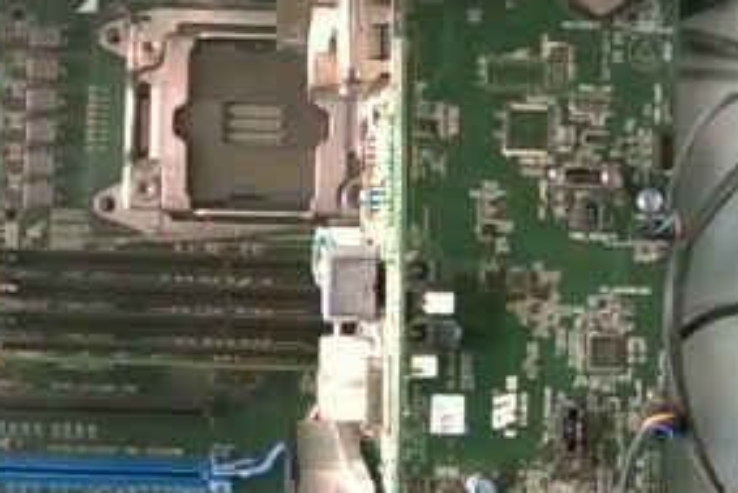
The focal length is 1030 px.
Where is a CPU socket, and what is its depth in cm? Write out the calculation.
Position in the image: (230, 147)
Edge pixels: (225, 236), (233, 12)
Size in the image = √((233 - 225)² + (236 - 12)²) = 224 px
Physical size ≈ 7.5 cm
Depth = focal length · physical size / size in the image = 1030 · 7.5 / 224 = 34.5 cm
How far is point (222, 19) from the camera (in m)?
0.341
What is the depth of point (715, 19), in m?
0.363
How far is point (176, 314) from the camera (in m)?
0.338
